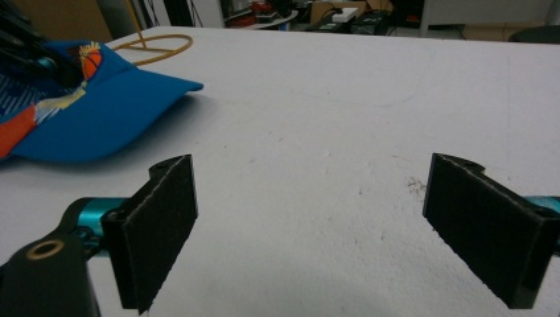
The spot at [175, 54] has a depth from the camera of 17.8 in.
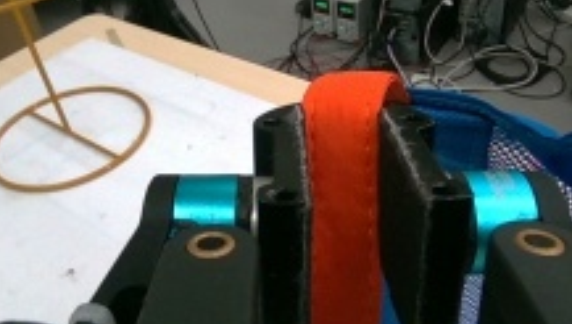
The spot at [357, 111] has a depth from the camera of 4.4 in.
